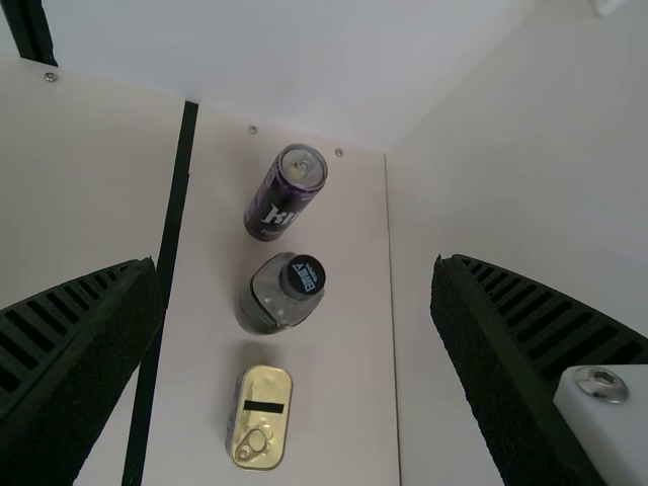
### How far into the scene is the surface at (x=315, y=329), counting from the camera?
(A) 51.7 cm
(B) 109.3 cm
(A)

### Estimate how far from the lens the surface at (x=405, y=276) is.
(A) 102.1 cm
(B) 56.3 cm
(B)

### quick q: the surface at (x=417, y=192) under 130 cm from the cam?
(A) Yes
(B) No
(A)

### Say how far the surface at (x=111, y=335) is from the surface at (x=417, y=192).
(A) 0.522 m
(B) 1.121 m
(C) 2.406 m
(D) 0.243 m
(A)

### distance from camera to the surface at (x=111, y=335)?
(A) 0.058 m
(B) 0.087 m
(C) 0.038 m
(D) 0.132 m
(B)

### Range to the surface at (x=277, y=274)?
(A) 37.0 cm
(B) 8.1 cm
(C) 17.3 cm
(A)

